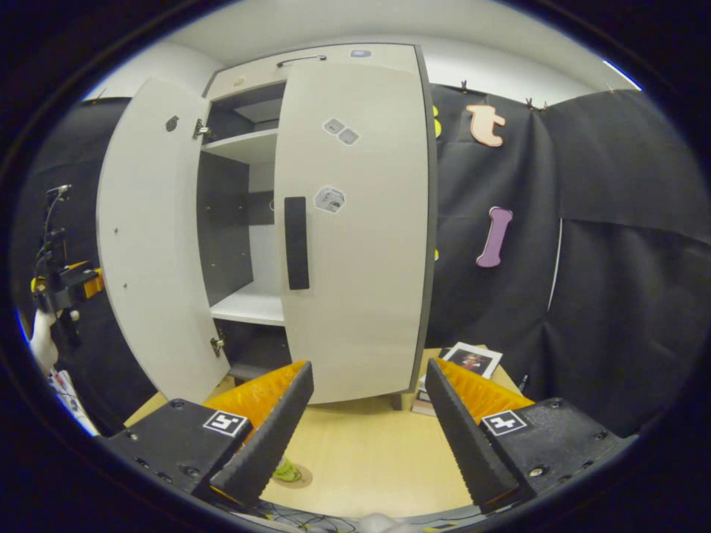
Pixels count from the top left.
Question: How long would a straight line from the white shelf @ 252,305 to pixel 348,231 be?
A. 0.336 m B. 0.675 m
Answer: A. 0.336 m

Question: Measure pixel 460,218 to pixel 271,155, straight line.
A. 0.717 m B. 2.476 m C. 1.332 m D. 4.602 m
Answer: A. 0.717 m

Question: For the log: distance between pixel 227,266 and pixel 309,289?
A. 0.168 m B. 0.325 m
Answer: B. 0.325 m

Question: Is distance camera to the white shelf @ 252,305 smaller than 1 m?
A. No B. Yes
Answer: B. Yes

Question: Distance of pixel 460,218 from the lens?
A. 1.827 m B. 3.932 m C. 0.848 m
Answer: C. 0.848 m

